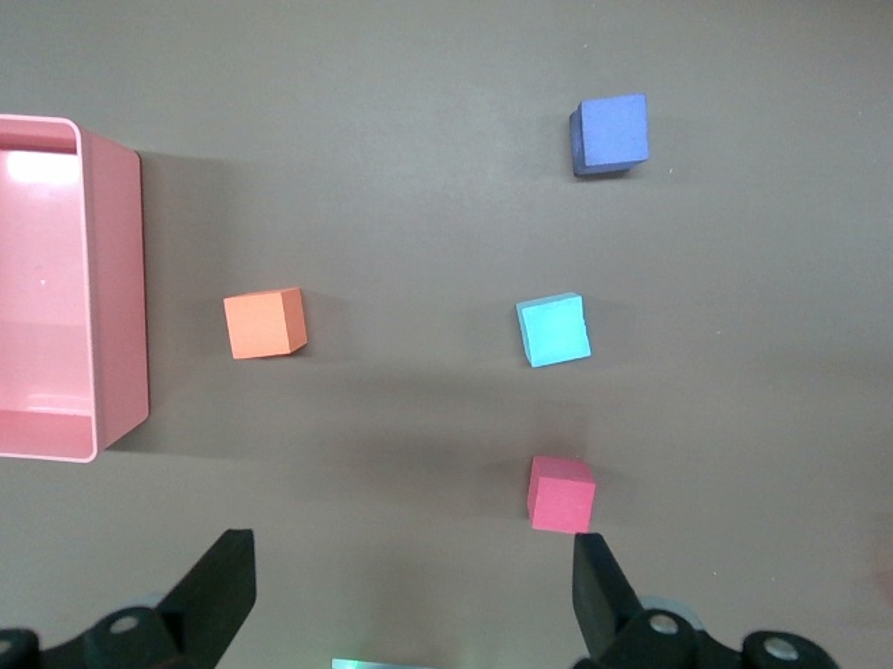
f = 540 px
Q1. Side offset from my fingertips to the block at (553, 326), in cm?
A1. Around 10.9 centimeters right.

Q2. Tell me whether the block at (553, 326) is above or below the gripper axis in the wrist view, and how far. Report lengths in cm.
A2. The block at (553, 326) is 4.4 centimeters up.

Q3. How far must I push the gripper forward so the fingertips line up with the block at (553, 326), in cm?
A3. The block at (553, 326) is 36.6 centimeters ahead.

